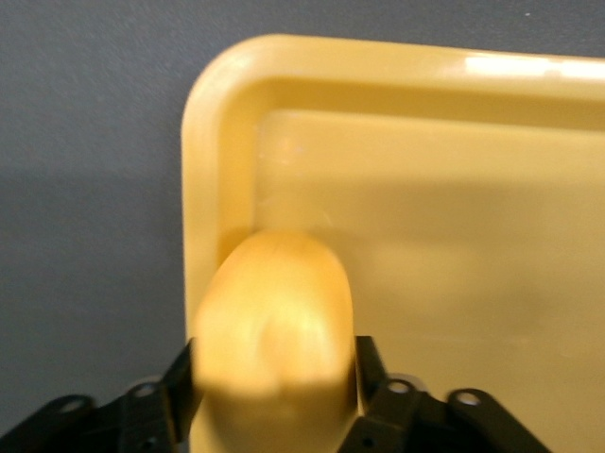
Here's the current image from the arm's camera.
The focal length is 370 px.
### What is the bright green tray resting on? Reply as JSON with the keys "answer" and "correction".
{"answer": "a dark grey surface", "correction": "the tray is yellow, not bright green"}

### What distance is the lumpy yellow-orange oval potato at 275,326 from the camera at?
0.118 m

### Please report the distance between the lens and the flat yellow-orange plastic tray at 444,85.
0.136 m

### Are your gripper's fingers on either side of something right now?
Yes, they are.

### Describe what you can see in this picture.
A smooth, rounded yellow-orange object sits between my black gripper fingers, over the corner of a yellow tray on a dark grey surface.

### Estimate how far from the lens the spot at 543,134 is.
0.164 m

